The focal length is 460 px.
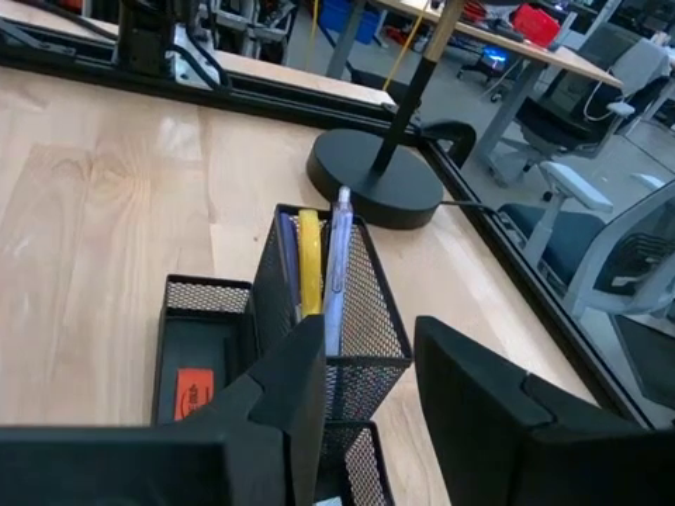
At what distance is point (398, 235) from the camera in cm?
45.2

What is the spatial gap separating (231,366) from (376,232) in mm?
214

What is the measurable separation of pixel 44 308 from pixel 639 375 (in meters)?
2.110

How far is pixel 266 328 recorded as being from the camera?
0.242 m

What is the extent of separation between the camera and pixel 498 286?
448mm

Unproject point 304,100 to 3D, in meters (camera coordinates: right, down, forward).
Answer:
(-0.043, -0.198, 0.588)

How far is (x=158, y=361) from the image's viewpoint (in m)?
0.252

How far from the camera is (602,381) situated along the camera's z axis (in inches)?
14.62

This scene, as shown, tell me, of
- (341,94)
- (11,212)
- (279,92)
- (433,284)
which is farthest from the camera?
(341,94)

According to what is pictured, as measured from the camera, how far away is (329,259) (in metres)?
0.242

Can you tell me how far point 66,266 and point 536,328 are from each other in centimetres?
38.6

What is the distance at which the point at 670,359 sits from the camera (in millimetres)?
1976

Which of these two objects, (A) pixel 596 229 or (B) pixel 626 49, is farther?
(B) pixel 626 49

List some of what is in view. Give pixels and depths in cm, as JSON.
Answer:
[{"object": "organizer", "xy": [276, 288], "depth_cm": 23.7}]

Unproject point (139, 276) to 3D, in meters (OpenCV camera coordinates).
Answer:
(-0.135, 0.016, 0.304)

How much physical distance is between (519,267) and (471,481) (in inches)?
16.25

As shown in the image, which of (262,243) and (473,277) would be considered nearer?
(262,243)

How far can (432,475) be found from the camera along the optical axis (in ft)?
0.893
